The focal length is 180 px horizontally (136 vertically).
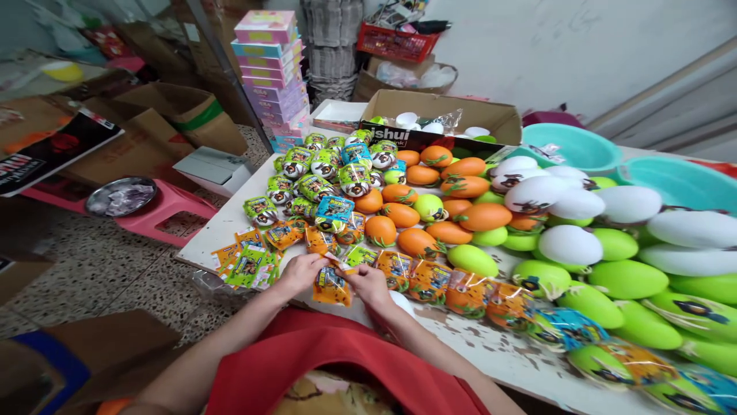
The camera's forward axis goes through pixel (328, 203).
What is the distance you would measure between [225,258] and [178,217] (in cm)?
127.5

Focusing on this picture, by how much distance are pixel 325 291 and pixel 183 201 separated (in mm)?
1066

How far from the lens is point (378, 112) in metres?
0.84

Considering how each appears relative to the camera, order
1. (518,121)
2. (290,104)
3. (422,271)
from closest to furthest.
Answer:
(422,271) → (290,104) → (518,121)

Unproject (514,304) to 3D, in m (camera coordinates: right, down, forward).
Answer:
(0.419, 0.301, 0.403)

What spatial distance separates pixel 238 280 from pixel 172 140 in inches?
52.40

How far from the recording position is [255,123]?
62.9cm

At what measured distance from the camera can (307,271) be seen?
0.32m

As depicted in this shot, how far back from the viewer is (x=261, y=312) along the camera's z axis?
0.870 ft

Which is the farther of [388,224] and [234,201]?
[234,201]

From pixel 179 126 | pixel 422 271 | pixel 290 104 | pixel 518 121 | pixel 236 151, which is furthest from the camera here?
pixel 236 151

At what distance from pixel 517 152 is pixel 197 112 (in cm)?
170.4

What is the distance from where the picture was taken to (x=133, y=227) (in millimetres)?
882

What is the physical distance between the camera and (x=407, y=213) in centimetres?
53.1

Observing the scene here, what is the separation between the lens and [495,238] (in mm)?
501

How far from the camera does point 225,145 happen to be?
1.52 metres

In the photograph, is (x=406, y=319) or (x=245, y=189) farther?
(x=245, y=189)

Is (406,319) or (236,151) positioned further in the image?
(236,151)

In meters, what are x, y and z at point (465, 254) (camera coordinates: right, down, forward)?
(0.370, 0.182, 0.486)

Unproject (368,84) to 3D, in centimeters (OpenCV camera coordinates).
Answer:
(28.9, -117.6, 131.6)

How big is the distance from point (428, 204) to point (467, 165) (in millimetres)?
208

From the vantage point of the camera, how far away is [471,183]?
52.0cm

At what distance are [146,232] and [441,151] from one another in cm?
141.8
